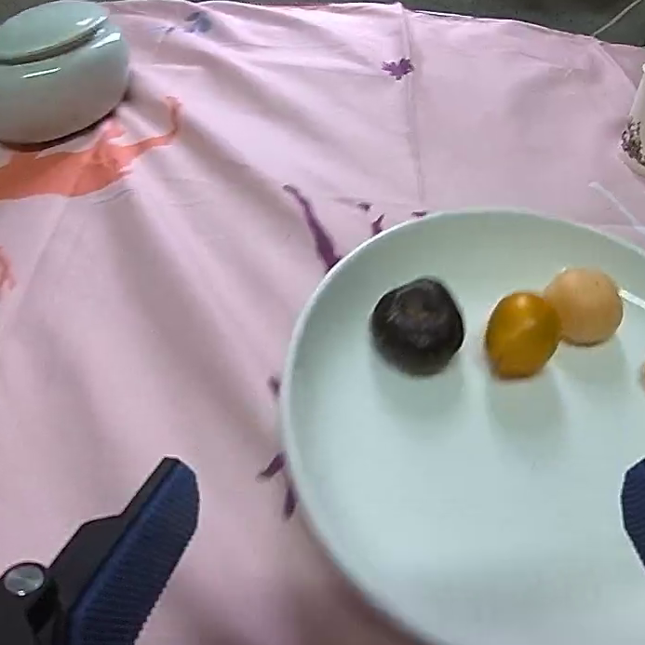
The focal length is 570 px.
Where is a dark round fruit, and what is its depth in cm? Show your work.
Position in the image: (415, 320)
Edge pixels: (397, 288), (438, 371)
Apparent size = √((438 - 397)² + (371 - 288)²) = 93 px
Physical size ≈ 4.5 cm
Depth = focal length · physical size / apparent size = 570 · 4.5 / 93 = 27.6 cm
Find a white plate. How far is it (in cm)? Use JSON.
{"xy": [462, 496], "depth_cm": 24.1}
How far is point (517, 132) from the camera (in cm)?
46.2
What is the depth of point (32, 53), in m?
0.321
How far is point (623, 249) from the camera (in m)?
0.333
